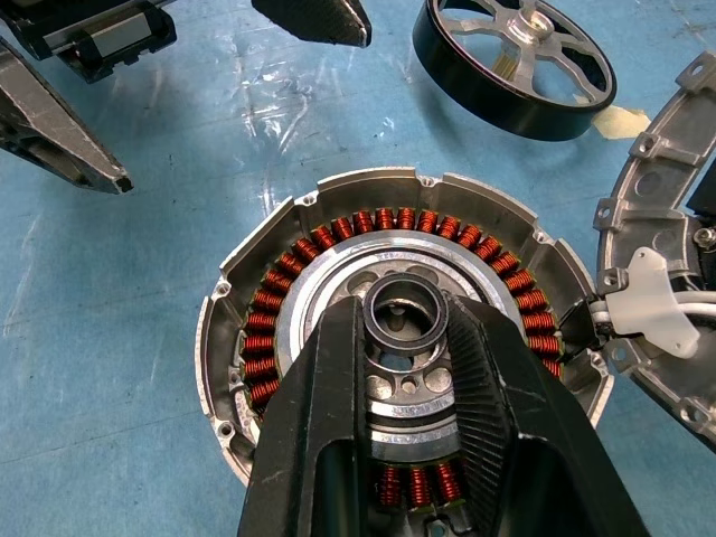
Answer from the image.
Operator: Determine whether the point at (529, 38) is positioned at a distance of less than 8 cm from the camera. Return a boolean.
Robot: false
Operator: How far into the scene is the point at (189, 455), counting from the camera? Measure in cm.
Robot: 12.4 cm
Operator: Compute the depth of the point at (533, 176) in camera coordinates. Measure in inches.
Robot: 6.7 in
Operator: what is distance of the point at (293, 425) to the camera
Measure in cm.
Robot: 6.3 cm
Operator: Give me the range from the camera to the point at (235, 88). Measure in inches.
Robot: 7.7 in
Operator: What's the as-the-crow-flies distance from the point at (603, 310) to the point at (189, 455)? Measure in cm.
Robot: 11.4 cm
